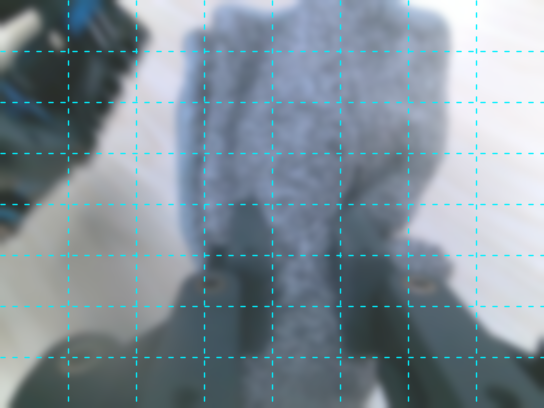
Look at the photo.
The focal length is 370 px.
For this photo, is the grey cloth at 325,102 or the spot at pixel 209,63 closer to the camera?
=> grey cloth at 325,102
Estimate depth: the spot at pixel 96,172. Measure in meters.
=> 0.275
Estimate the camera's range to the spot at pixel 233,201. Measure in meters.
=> 0.097
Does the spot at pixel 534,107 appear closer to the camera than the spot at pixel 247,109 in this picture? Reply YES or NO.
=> NO
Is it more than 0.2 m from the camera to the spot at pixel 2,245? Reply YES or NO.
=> YES
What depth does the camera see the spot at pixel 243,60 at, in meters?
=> 0.130
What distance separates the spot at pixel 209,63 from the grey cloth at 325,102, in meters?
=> 0.055
